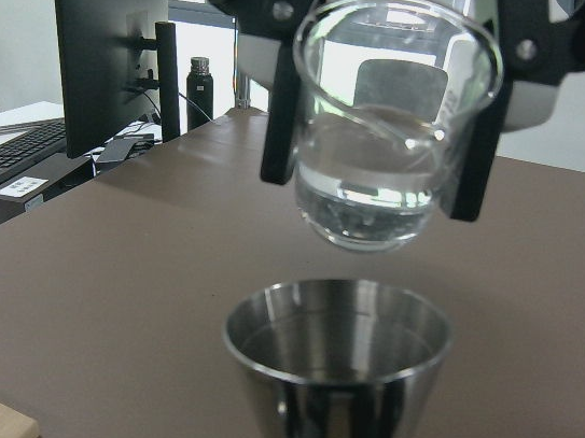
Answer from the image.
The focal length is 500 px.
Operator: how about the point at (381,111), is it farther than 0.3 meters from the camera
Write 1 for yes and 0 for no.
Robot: 0
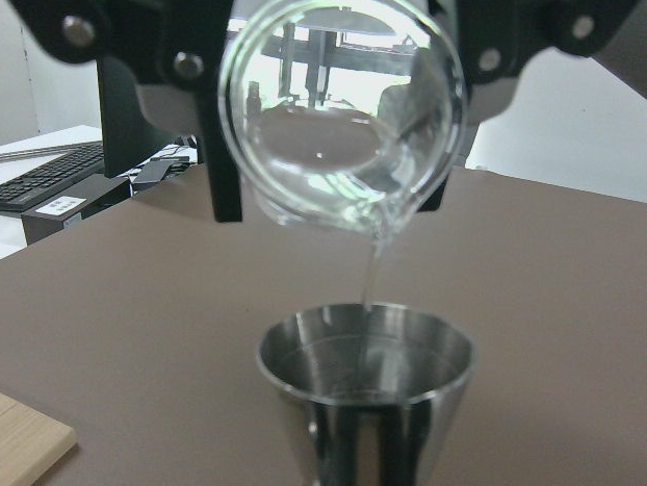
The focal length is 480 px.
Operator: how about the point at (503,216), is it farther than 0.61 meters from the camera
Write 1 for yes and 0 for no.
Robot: 1
